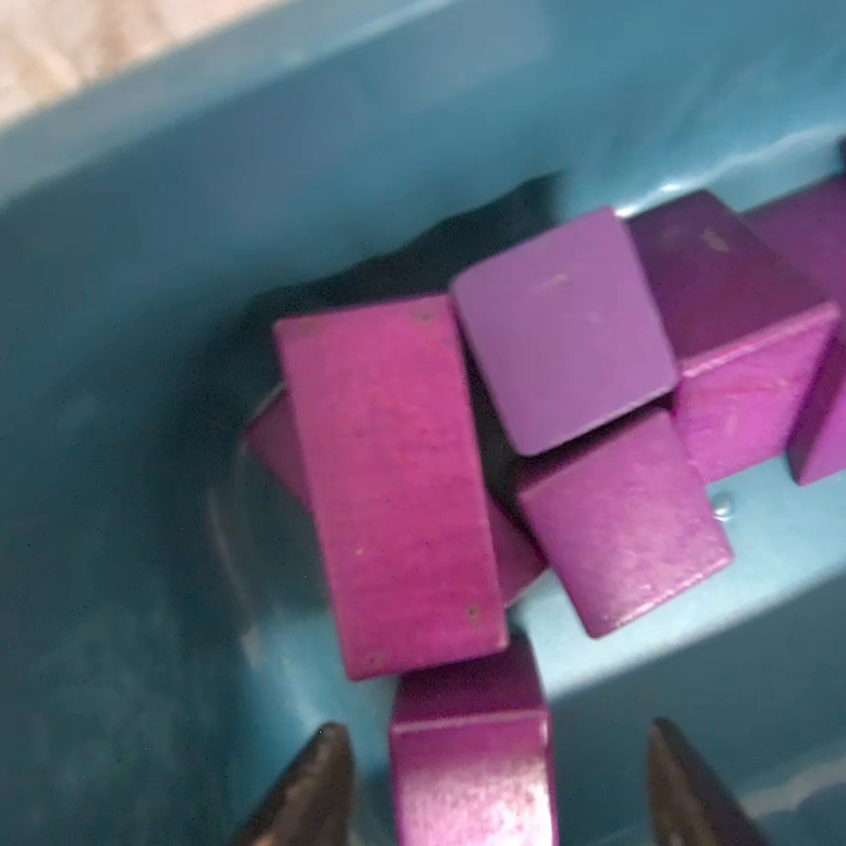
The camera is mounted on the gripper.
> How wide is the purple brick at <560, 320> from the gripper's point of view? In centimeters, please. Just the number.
3
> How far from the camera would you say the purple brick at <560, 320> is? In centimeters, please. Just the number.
8
